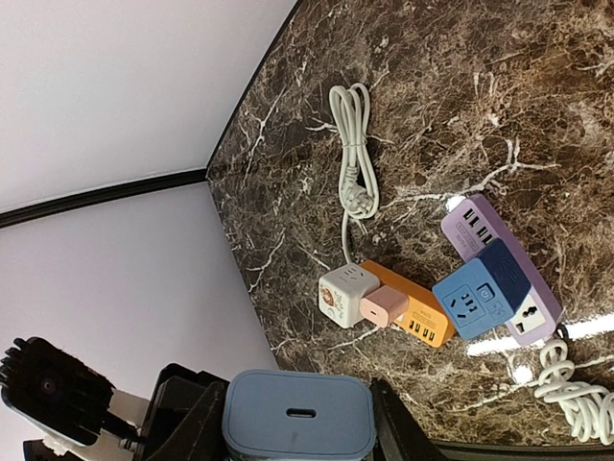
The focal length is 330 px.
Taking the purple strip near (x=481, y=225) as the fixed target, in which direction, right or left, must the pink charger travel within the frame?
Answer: right
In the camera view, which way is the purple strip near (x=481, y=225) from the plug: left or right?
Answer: right
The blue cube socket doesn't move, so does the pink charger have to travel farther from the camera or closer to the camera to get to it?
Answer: closer
